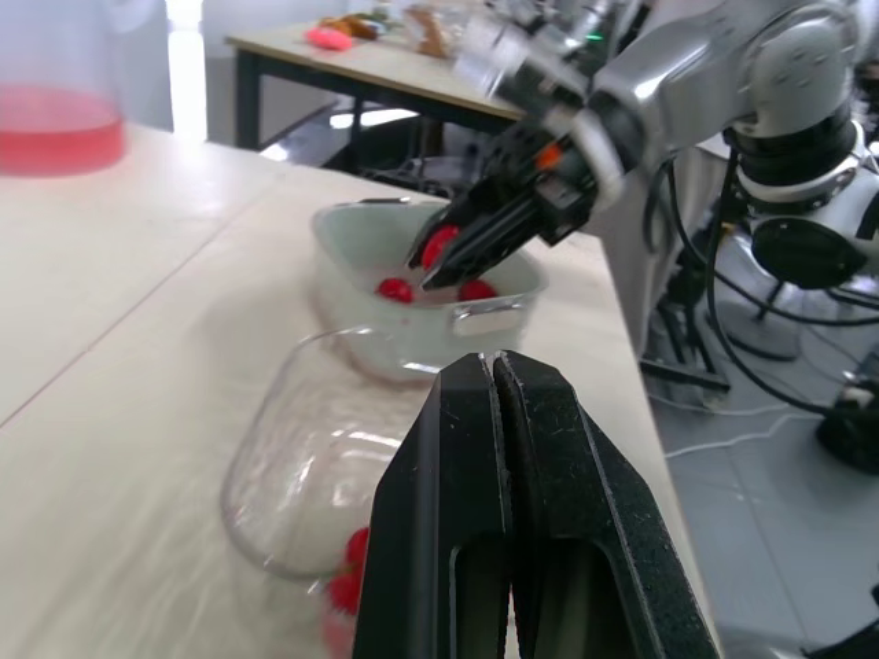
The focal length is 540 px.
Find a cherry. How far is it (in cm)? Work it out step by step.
Position in the image: (398, 287)
Edges: (379, 283), (413, 295)
Apparent size = √((413 - 379)² + (295 - 283)²) = 36 px
True size ≈ 2.7 cm
Depth = focal length × true size / apparent size = 540 × 2.7 / 36 = 40.5 cm
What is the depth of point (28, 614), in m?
0.218
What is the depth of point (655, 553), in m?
0.057
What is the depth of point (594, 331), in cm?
49.5
